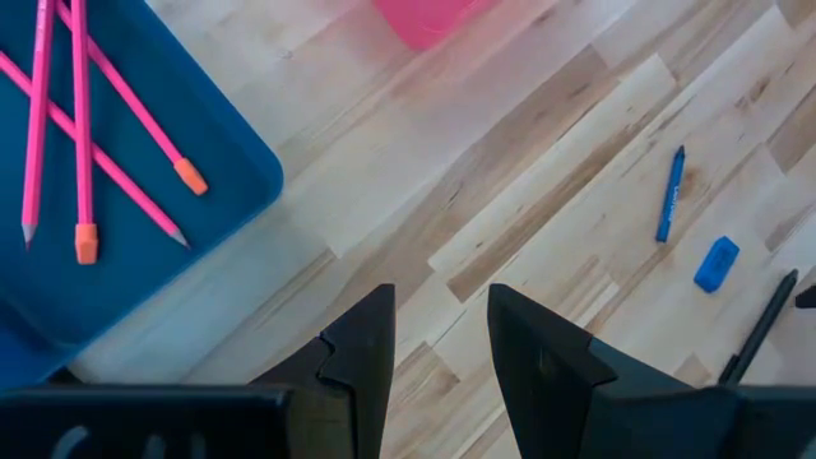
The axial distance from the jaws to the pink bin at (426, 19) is 10.2 inches.
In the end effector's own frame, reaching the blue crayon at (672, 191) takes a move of 8.7 inches right, 1.3 inches down and 10.2 inches forward.
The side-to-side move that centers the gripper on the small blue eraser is 10.4 inches right.
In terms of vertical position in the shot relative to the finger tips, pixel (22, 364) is further down.
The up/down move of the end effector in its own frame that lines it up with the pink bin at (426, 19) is 4.0 inches up.
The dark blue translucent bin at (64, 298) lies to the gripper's left.
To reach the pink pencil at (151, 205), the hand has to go left.
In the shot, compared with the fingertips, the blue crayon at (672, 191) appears higher.
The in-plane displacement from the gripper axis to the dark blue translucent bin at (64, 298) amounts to 9.0 inches left and 2.8 inches down.
